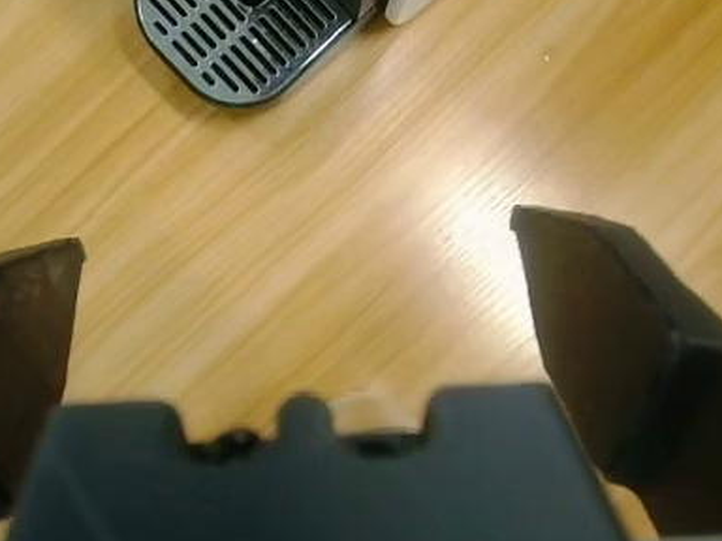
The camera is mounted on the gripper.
How far back from the lens is the spot at pixel (668, 213)?
Answer: 30.1cm
Checking: how far is the spot at pixel (516, 290) from my camera right now?
Answer: 28.9cm
Tell me the distance from the viewpoint to the spot at pixel (706, 181).
Answer: 30.4cm
Along the viewing direction, how far away is the spot at pixel (480, 318)?
Answer: 28.6cm
Could you estimate how far the spot at pixel (439, 25) is from the camera?
Answer: 28.7cm
